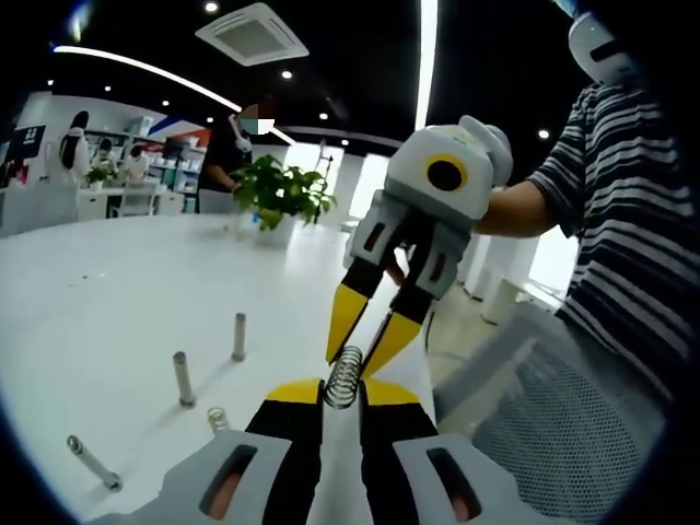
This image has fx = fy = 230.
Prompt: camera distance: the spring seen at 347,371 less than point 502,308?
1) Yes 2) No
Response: 1

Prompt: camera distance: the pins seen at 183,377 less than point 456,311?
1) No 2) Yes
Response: 2

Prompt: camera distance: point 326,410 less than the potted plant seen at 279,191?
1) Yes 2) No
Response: 1

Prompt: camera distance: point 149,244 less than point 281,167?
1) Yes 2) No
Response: 1

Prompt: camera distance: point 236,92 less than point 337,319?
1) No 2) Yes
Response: 1

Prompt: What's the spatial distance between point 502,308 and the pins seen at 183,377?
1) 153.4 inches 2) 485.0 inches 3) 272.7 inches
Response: 1

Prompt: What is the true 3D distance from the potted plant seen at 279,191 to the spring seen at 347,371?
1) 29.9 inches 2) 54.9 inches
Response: 1

